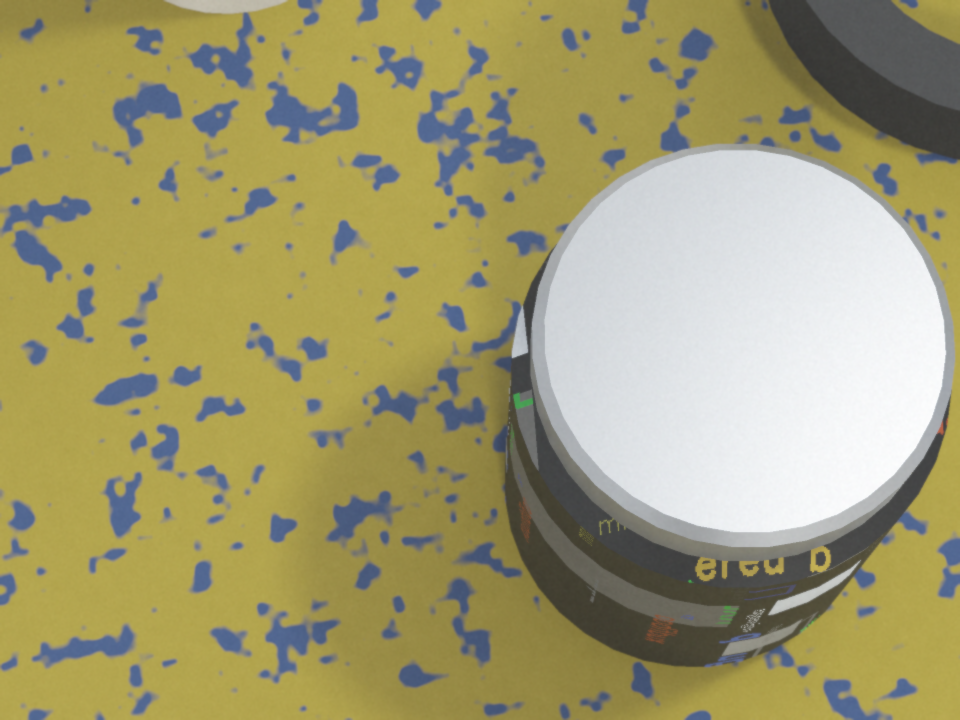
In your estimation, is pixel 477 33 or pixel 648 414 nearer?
pixel 648 414

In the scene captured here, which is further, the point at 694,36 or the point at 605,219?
the point at 694,36

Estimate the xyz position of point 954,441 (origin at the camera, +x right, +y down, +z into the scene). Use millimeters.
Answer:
(100, 17, 484)

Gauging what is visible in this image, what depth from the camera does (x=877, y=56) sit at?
483 mm

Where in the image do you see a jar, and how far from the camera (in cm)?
(722, 401), 37.5 cm

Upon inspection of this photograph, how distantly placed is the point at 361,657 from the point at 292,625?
0.016 meters

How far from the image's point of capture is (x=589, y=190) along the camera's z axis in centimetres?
50.0

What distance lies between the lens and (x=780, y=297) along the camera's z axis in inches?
14.97

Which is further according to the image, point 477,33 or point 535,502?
point 477,33

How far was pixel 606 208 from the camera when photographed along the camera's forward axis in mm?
385

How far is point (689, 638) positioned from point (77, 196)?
0.549 ft

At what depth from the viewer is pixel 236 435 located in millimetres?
484

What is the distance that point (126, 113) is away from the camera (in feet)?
1.656

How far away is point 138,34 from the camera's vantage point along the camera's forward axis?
0.510m

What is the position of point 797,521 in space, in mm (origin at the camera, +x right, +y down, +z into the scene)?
(51, 26, 369)

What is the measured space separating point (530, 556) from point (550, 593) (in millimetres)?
10

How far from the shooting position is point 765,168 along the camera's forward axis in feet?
1.269

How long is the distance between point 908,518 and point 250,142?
0.162 m
